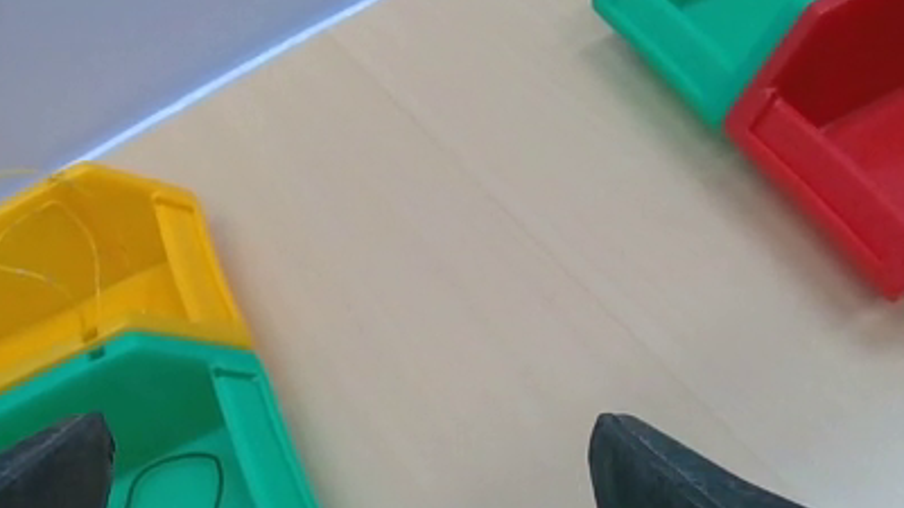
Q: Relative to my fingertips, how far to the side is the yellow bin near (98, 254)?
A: 14.6 centimetres to the left
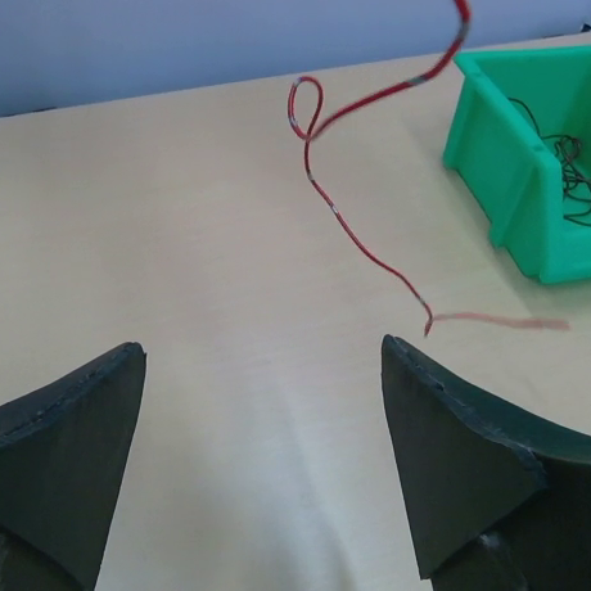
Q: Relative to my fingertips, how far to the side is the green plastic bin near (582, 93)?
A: 24.3 centimetres to the right
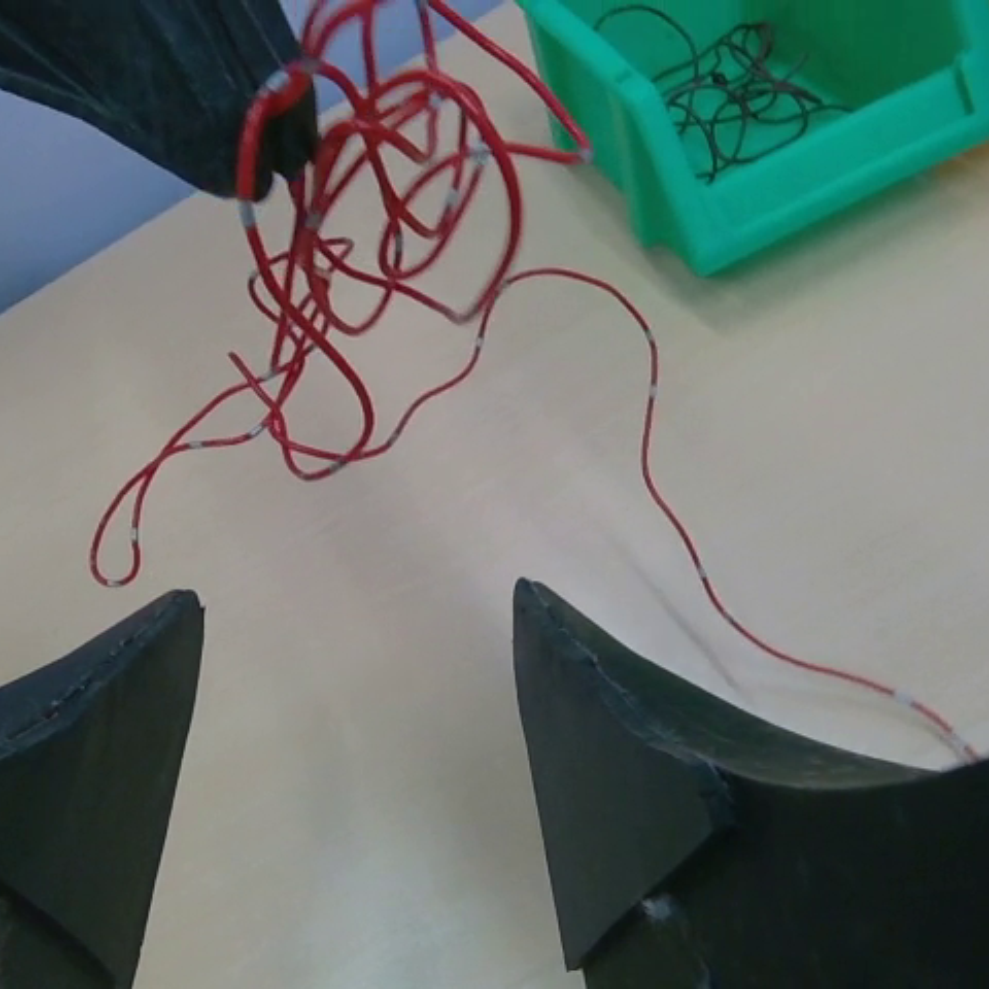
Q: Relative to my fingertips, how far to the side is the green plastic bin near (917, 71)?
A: 20.6 centimetres to the right
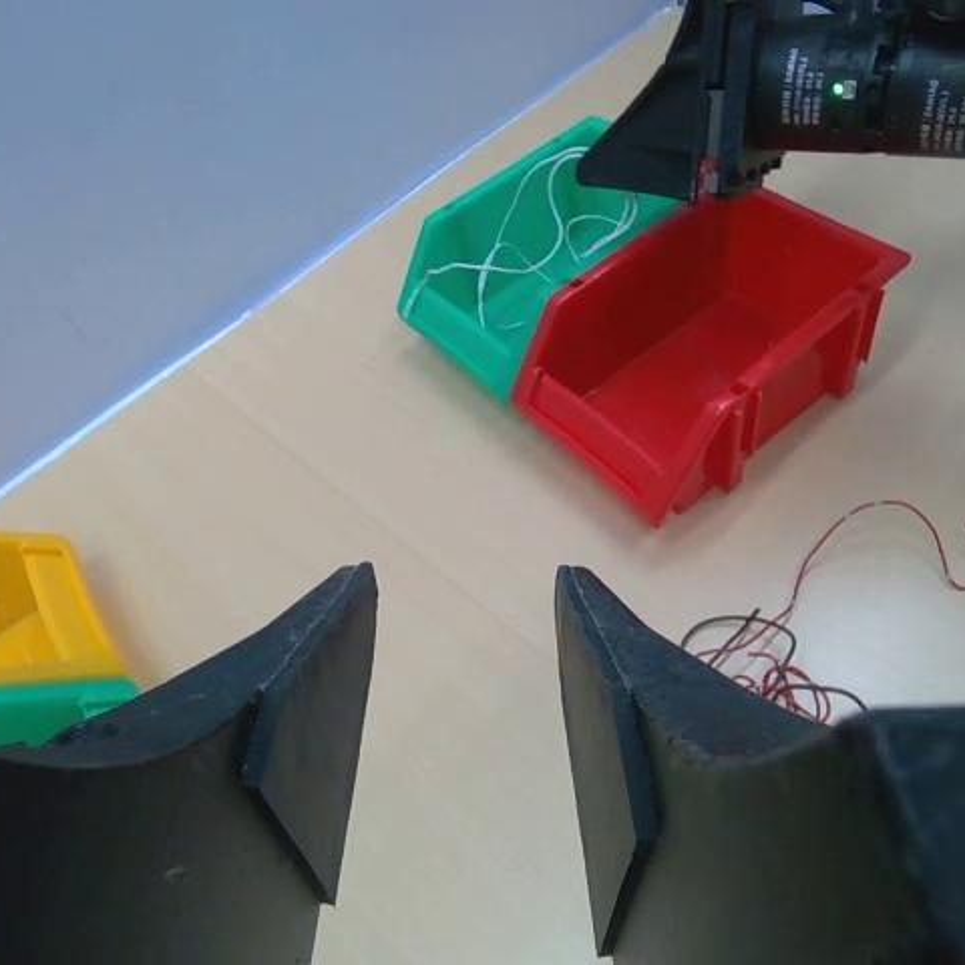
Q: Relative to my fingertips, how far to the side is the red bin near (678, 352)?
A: 11.9 centimetres to the right
